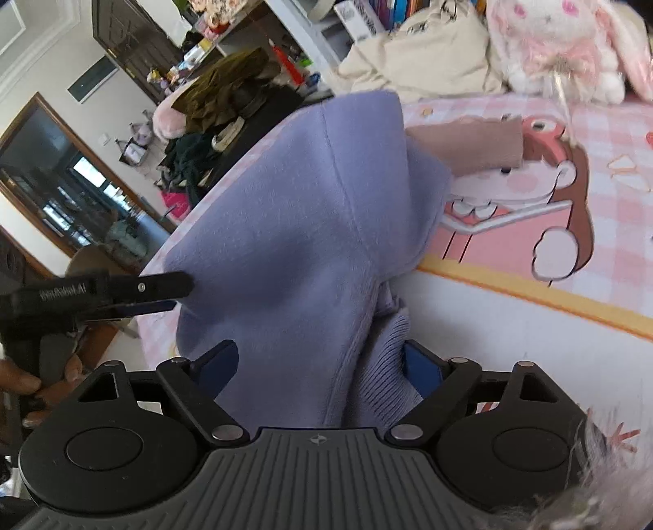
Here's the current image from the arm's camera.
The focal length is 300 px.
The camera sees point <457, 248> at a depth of 205mm.
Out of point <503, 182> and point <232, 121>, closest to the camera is point <503, 182>.
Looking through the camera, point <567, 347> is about 121mm away.
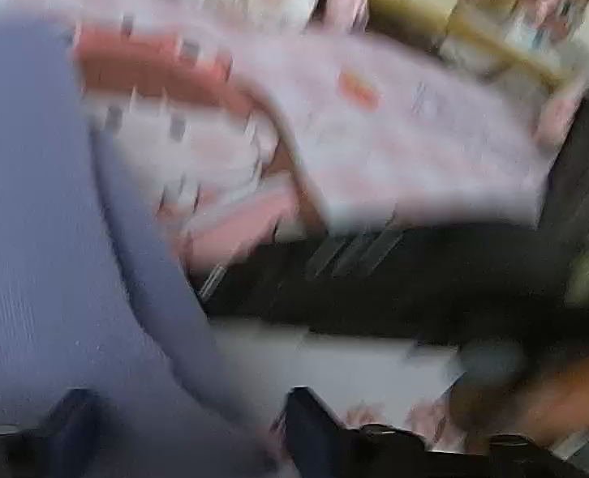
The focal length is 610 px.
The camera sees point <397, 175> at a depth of 417mm.
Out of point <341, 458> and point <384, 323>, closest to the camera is point <341, 458>.
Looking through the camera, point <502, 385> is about 178mm away.
